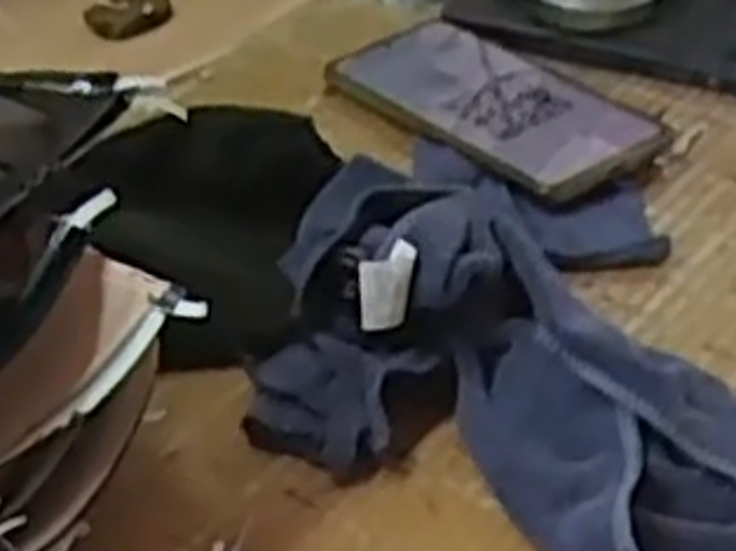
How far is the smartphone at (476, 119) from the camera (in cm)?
68.9
